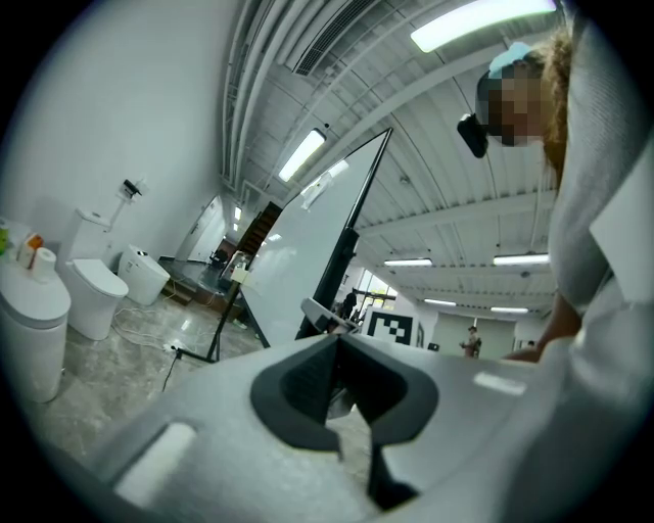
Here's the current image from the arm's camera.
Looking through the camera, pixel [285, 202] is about 3.17 m away.
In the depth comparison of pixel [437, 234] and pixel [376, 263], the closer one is pixel [437, 234].
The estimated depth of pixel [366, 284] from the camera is 4.48 m.
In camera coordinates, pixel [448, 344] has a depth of 4.37 m.
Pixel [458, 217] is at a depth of 1.75 m.
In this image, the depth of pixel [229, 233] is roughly 4.29 m.
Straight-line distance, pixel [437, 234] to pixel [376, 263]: 2.14 m.
